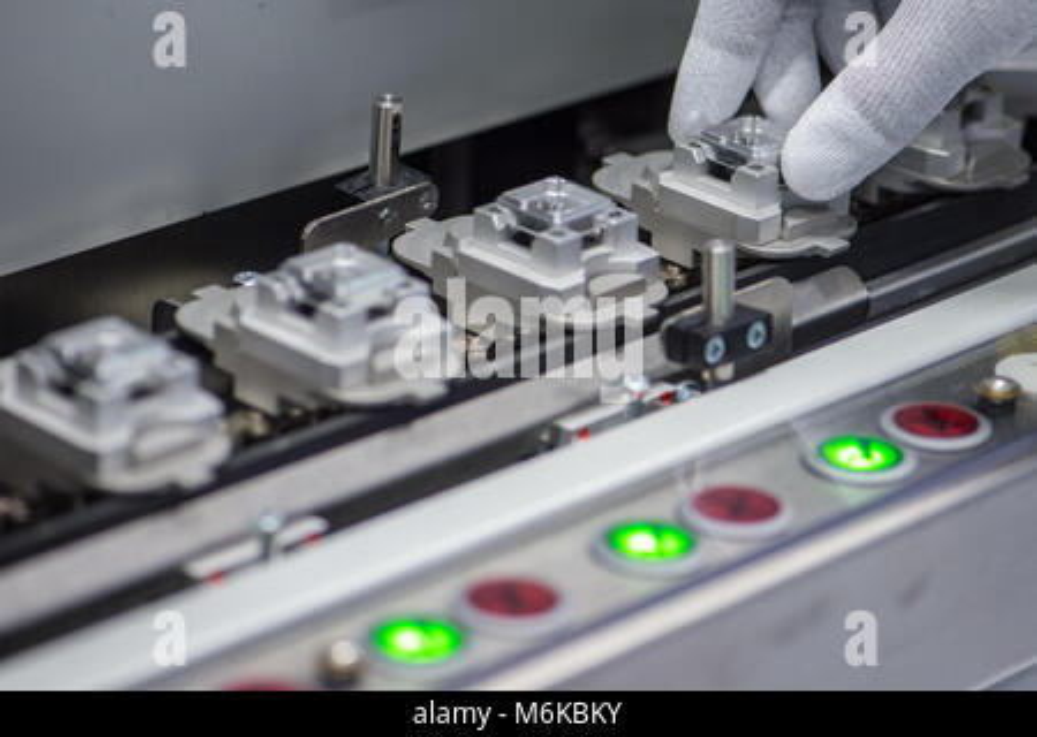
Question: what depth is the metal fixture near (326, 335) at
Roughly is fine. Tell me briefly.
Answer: The depth of the metal fixture near (326, 335) is 645mm.

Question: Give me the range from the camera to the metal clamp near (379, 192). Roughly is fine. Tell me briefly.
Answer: The distance from the camera to the metal clamp near (379, 192) is 753mm.

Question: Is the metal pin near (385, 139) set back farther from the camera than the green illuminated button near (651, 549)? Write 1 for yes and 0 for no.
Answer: 1

